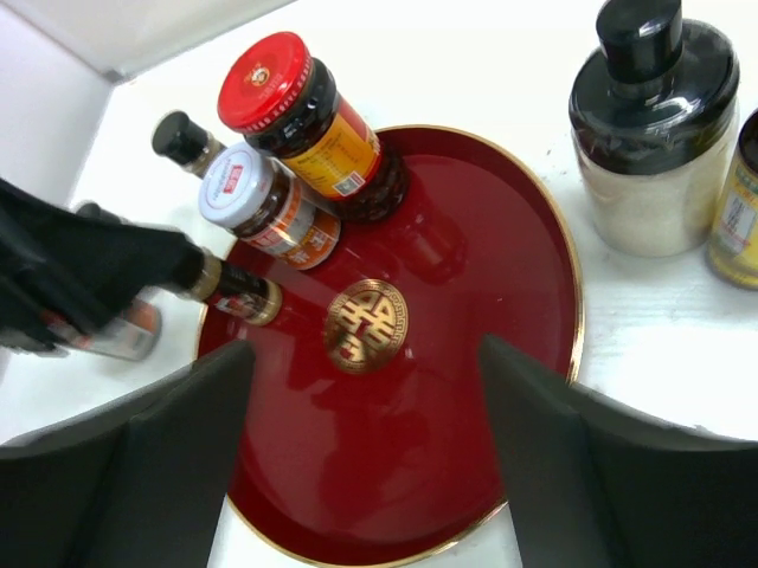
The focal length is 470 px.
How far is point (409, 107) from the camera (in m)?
0.390
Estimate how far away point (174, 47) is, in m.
0.699
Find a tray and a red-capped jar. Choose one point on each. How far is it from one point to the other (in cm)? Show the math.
Tray: pixel (367, 468), depth ≈ 29.6 cm
Red-capped jar: pixel (280, 99), depth ≈ 24.8 cm
Gap in the image plane ≈ 22.0 cm
Depth gap = 29.6 - 24.8 = 4.8 cm
Total distance = √(gap in the image plane² + depth gap²) = √(22.0² + 4.8²) = 22.5 cm
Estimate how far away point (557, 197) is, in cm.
29.7
